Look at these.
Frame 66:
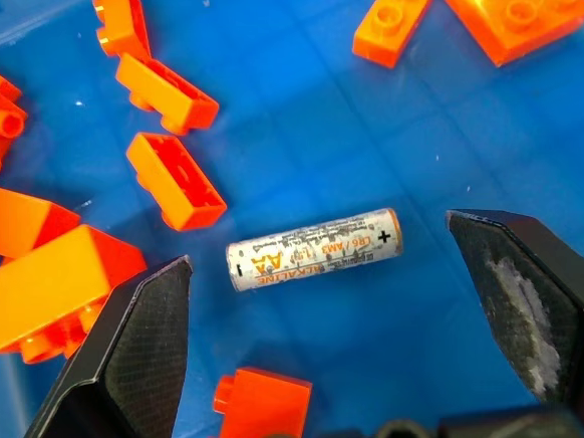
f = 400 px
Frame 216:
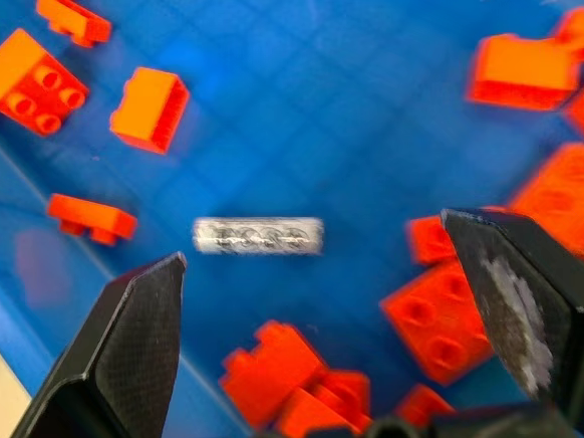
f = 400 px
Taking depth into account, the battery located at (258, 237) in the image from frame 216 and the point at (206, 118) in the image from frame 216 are 63 mm apart.
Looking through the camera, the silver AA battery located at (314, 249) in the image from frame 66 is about 107 mm away.
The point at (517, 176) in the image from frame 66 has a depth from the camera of 123 mm.
